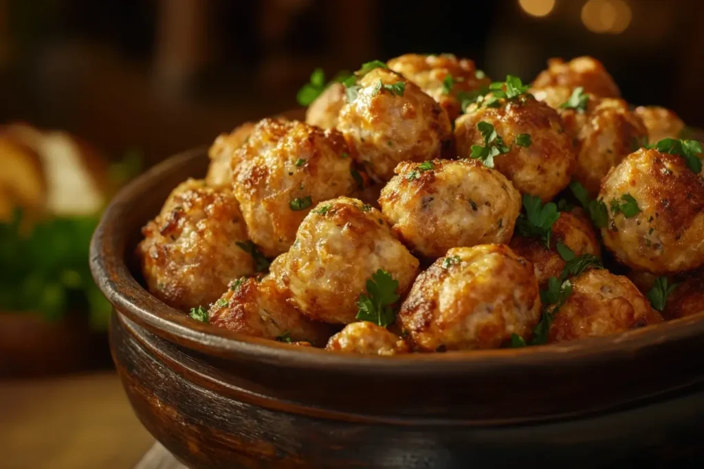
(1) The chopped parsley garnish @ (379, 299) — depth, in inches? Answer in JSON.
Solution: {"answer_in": 13.8}
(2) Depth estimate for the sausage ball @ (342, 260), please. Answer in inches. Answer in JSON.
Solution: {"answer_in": 13.9}
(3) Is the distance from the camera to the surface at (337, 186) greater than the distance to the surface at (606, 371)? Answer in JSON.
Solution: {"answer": true}
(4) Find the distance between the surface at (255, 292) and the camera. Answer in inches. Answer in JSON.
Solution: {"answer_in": 14.6}
